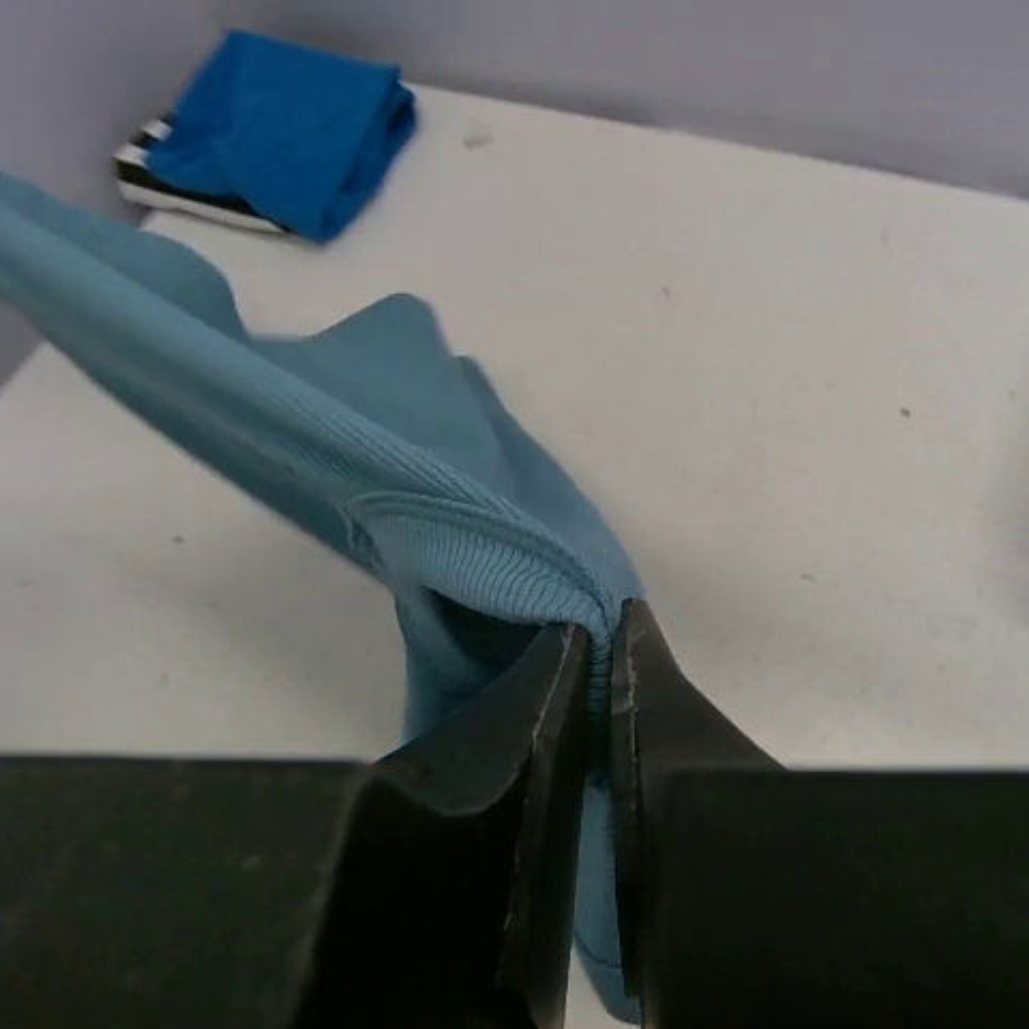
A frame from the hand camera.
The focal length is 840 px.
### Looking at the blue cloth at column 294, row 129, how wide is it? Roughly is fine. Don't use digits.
nineteen centimetres

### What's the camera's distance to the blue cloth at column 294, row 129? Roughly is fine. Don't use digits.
seventy-three centimetres

